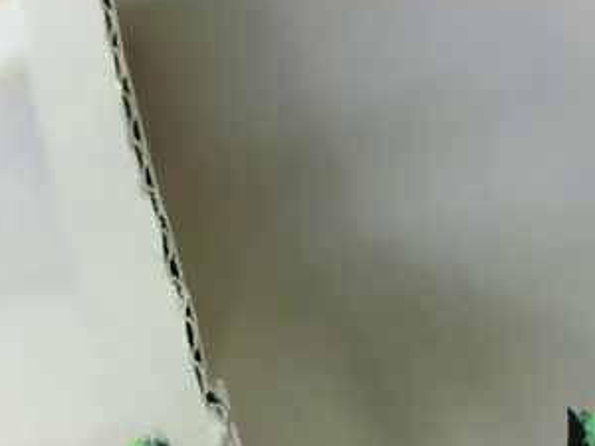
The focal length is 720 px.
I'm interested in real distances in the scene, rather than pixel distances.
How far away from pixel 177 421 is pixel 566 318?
0.724ft

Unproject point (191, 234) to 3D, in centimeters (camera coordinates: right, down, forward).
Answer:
(-4.6, 0.5, 31.3)

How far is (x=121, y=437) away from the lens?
1.047ft

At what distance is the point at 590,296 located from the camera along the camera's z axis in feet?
0.989

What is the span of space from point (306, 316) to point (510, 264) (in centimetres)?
9.2

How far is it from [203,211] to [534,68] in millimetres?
156

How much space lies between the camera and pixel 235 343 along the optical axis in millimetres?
316

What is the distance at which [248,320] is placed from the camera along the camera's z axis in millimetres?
314

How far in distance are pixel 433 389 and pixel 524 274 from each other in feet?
0.213

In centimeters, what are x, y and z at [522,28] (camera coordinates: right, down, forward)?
(9.6, -8.5, 29.5)

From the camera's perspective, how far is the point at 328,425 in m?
0.316

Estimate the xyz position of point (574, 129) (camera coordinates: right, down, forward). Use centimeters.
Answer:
(11.9, -4.2, 29.7)

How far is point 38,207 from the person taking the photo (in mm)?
313

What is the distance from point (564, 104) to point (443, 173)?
6.2 centimetres

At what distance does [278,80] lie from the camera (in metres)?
0.305

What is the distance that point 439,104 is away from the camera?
0.300 meters

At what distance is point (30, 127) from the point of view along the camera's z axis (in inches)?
12.23

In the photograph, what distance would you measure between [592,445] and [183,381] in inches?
2.99
